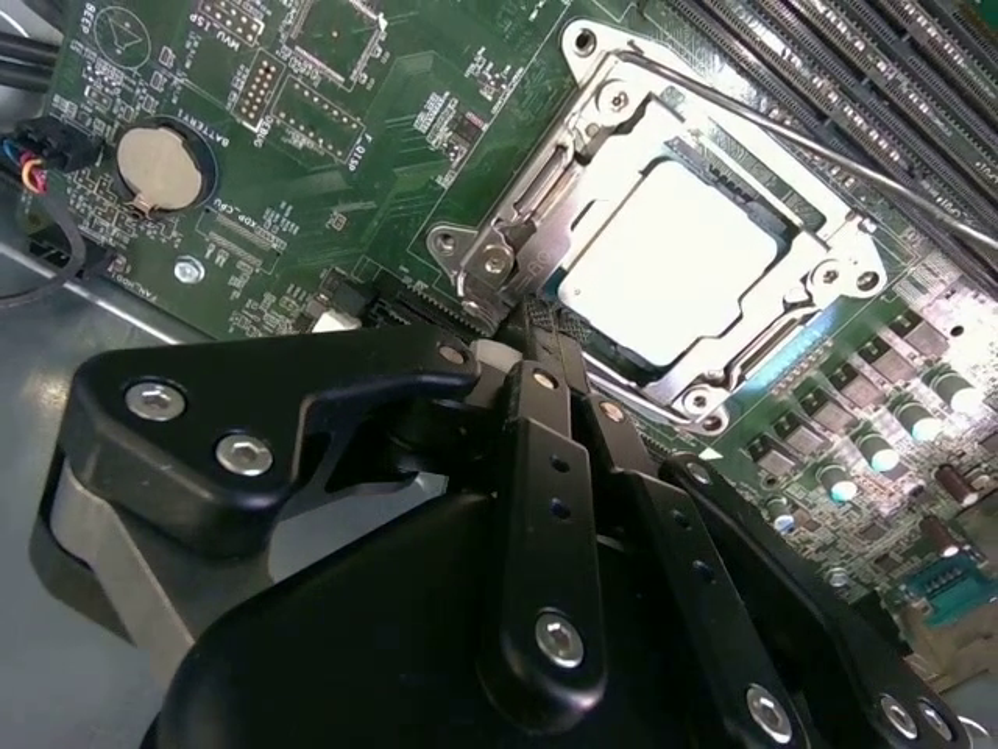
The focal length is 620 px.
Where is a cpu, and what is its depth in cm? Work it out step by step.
Location: (671, 258)
Opposite edges: (617, 340), (726, 198)
Apparent size = √((726 − 617)² + (340 − 198)²) = 179 px
Actual size ≈ 4.3 cm
Depth = focal length × actual size ÷ apparent size = 620 × 4.3 ÷ 179 = 14.9 cm
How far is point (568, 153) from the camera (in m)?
0.140
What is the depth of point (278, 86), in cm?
14.1
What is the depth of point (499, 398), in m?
0.117
